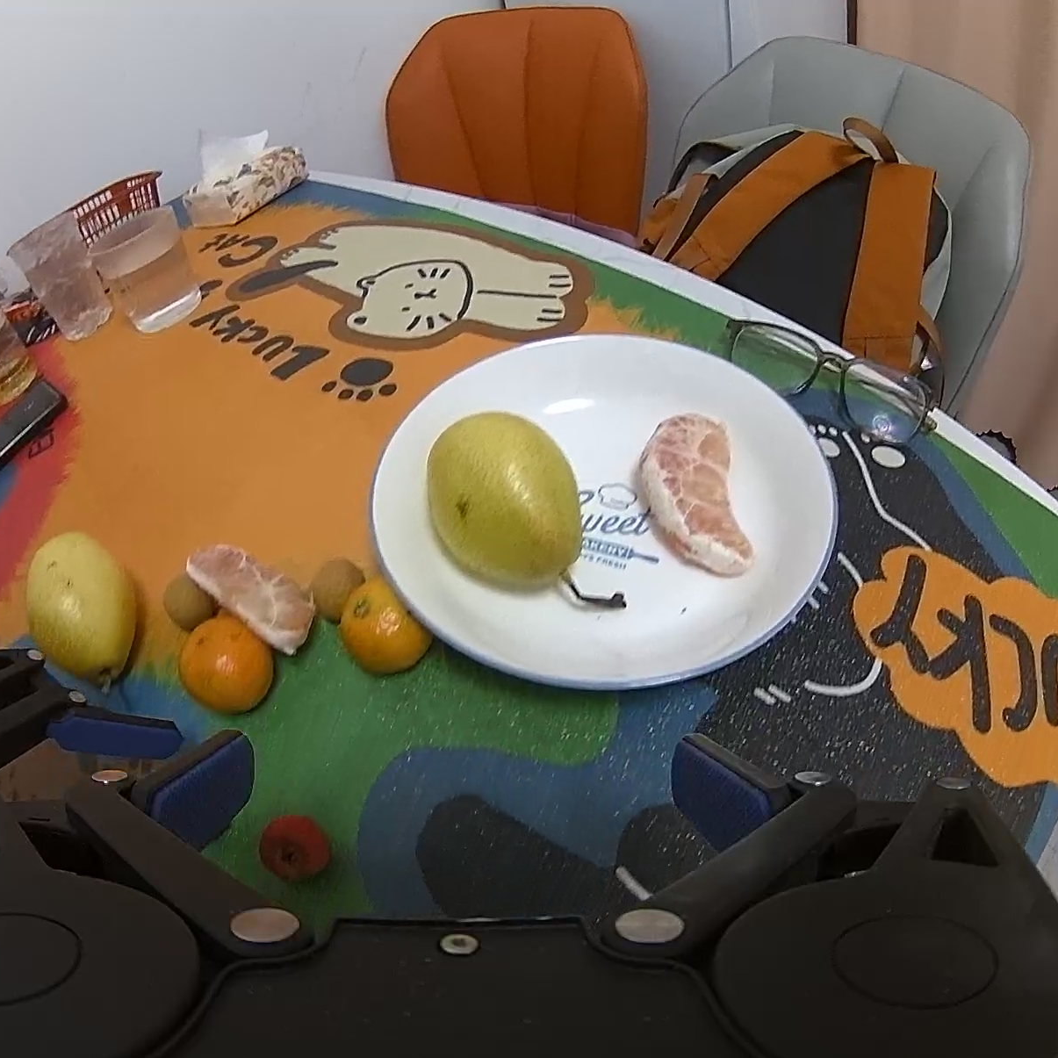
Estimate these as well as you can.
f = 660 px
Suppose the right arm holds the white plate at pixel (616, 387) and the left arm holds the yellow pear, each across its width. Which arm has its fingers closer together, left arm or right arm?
left arm
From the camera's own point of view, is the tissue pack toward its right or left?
left
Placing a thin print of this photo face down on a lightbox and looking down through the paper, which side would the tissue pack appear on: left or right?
right
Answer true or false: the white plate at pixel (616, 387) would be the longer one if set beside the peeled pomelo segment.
true
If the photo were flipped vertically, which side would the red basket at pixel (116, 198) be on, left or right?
left
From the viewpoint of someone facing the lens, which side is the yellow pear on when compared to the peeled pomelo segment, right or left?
right
